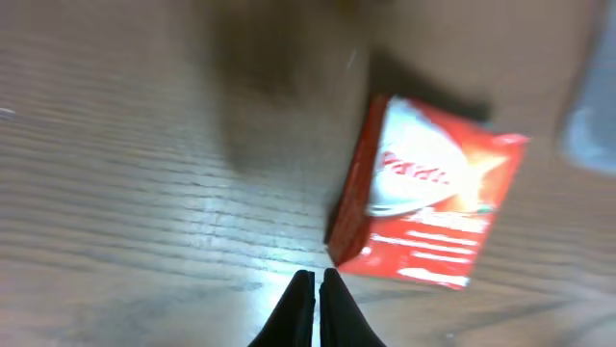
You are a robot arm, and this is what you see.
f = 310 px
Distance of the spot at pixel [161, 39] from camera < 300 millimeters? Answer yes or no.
Yes

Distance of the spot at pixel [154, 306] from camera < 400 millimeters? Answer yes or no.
Yes

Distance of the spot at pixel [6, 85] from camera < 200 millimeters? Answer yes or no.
Yes

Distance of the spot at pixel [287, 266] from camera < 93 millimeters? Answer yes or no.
No

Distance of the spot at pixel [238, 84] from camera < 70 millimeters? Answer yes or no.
No

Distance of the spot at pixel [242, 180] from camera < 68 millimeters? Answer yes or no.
No

